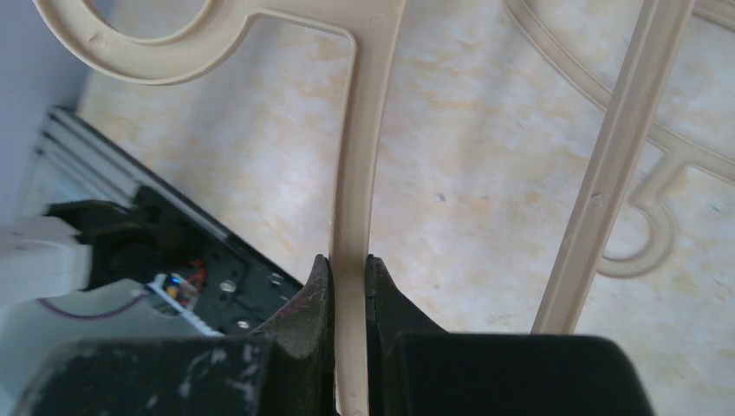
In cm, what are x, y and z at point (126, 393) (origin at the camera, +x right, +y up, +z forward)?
(-2.0, -1.5, 3.0)

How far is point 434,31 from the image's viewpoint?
36.7cm

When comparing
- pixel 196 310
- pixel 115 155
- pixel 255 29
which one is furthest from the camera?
pixel 115 155

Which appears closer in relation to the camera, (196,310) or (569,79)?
(569,79)

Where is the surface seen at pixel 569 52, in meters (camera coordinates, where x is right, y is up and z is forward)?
(0.179, 0.141, 0.330)

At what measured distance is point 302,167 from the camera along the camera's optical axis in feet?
1.384

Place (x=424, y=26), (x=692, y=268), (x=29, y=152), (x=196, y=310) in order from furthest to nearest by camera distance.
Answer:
(x=29, y=152)
(x=196, y=310)
(x=424, y=26)
(x=692, y=268)

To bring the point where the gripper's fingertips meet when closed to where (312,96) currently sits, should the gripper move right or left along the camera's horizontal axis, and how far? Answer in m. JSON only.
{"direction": "left", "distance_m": 0.057}

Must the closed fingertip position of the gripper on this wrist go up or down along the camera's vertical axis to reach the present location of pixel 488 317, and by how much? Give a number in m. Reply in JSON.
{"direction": "down", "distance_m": 0.084}

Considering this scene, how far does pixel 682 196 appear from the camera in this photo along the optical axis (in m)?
0.309

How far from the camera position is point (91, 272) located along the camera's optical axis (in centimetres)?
33.5

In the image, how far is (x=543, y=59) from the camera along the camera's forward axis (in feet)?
1.106

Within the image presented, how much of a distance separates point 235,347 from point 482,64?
1.230 feet

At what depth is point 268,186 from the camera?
17.27 inches

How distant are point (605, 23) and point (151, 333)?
62.8 centimetres

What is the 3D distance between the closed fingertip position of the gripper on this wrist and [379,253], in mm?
251

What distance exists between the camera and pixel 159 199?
485 mm

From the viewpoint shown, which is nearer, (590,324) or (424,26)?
(590,324)

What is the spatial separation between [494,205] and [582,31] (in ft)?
0.558

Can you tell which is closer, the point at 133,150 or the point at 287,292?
the point at 287,292

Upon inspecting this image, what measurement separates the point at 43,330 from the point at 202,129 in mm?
430

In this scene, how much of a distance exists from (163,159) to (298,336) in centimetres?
49.7

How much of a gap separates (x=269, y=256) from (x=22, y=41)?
0.440 metres

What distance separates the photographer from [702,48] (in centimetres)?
29.9

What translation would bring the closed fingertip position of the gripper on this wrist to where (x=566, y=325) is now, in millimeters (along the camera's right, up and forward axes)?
(107, -39, 45)

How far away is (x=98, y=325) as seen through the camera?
0.536 m

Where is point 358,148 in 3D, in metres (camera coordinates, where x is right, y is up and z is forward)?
(-0.003, 0.023, 0.137)
